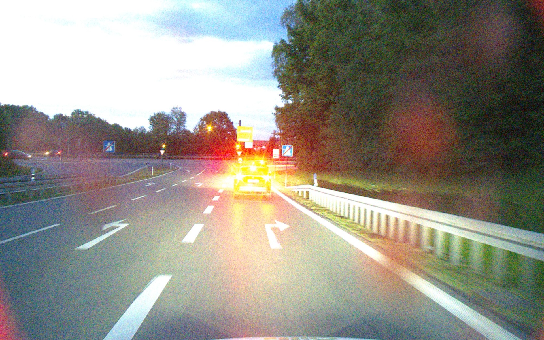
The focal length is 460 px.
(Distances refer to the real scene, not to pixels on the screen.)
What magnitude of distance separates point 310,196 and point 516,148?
13.3m

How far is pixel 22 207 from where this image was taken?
17.2 meters

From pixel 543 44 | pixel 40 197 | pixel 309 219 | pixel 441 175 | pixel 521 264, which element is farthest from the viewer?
pixel 40 197

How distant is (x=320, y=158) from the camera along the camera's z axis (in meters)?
37.3

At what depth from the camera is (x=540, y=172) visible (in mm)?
9482

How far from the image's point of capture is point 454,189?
13061mm

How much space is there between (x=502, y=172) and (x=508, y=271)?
16.3ft

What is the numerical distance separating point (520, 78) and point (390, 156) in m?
9.06

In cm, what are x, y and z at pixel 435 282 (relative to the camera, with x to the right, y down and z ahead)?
(219, 151, 629)

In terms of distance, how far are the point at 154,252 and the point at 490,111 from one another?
331 inches

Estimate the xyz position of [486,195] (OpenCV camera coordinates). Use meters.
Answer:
(5.11, 0.64, 11.10)

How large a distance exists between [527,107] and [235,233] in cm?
727

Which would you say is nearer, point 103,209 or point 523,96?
point 523,96

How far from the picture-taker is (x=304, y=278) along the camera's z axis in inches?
256

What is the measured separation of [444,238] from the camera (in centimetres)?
843

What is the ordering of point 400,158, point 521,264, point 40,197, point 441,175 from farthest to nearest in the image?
1. point 40,197
2. point 400,158
3. point 441,175
4. point 521,264

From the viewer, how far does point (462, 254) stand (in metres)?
8.94

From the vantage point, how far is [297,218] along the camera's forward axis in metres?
14.5

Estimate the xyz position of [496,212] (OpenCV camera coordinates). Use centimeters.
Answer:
(473, 93, 981)

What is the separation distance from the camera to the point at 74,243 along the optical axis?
9.25 meters

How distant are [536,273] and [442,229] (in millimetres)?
2474

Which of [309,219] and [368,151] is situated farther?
[368,151]

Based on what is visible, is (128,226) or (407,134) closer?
(128,226)
